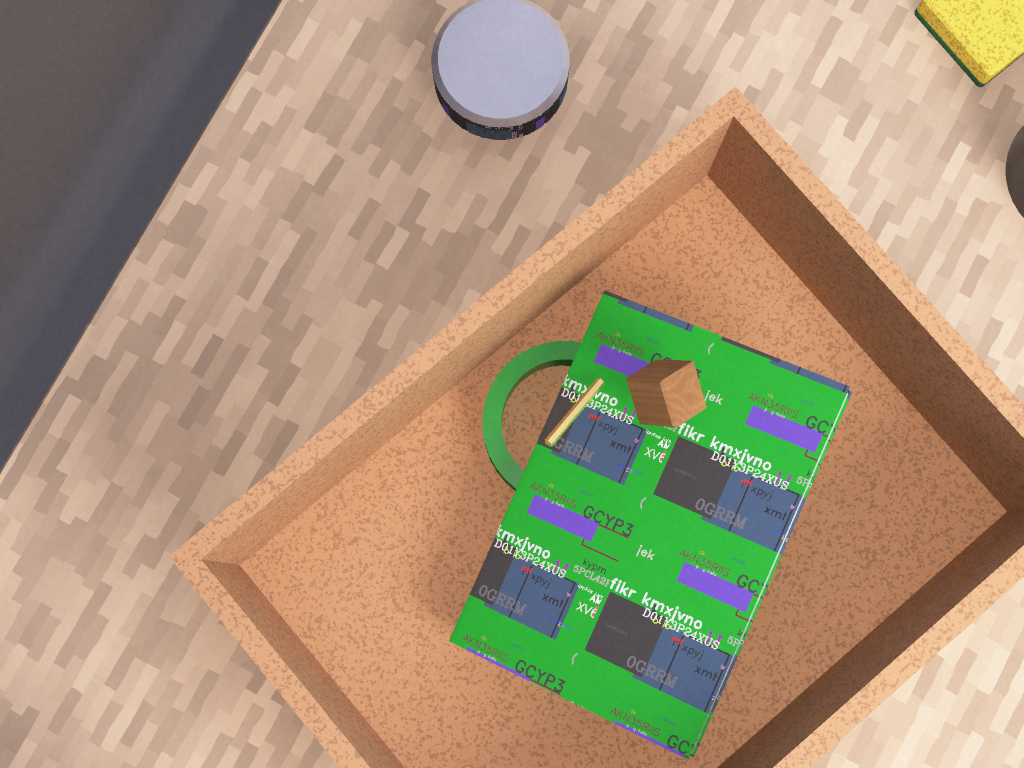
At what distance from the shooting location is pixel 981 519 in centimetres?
93.1

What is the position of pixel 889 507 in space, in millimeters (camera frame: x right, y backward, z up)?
(229, -932, -75)

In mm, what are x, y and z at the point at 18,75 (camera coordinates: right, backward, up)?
(-252, -785, 158)

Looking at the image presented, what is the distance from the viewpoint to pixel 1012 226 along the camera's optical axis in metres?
0.960

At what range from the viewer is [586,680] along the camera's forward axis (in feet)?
2.823

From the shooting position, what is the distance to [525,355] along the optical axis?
3.021 ft

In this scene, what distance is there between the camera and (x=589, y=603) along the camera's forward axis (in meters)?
0.868

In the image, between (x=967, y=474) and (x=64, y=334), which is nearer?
(x=967, y=474)

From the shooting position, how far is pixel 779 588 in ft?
3.033

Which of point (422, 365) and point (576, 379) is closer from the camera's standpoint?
point (422, 365)

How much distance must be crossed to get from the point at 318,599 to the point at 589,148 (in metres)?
0.327

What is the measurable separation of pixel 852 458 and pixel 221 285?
0.403 m

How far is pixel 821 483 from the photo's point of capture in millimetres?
934

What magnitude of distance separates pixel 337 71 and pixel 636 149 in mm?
196

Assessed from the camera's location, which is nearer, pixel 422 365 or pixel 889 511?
pixel 422 365

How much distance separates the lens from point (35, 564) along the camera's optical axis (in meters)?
0.930

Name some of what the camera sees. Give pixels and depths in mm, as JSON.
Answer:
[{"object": "can", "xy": [500, 67], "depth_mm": 939}]

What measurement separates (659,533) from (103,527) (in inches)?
13.33
